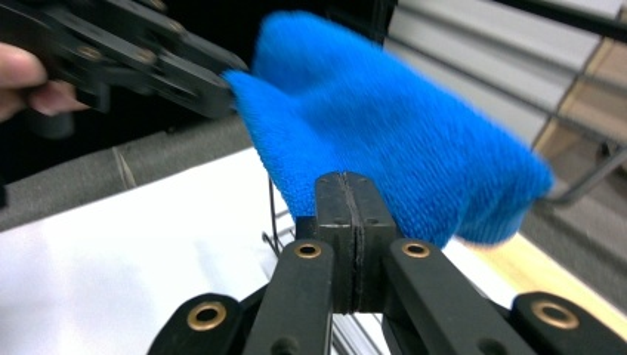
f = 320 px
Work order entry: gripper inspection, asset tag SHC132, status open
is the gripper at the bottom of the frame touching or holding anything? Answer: It appears to be at or just touching the lower edge of the blue cloth, but a firm grip isn't clear.
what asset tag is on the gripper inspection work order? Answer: The asset tag is SHC132.
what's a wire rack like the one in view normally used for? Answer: It's normally used to hold or organize items such as dishes.
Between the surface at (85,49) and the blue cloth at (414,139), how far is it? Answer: 15.4 centimeters
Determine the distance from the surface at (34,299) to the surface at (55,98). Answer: 27.7 centimeters
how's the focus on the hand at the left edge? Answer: Blurry, out of focus
